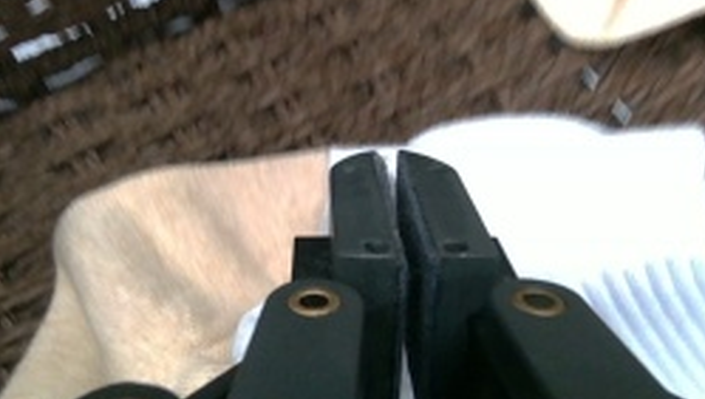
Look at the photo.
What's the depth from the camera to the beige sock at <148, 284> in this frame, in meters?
That's 0.121 m.
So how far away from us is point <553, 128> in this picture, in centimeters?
That's 14.1 cm.
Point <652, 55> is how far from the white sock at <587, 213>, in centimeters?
Roughly 6.2 cm.
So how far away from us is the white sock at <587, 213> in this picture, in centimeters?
About 12.6 cm.
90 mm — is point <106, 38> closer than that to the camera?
No.
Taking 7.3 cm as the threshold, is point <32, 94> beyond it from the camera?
Yes.
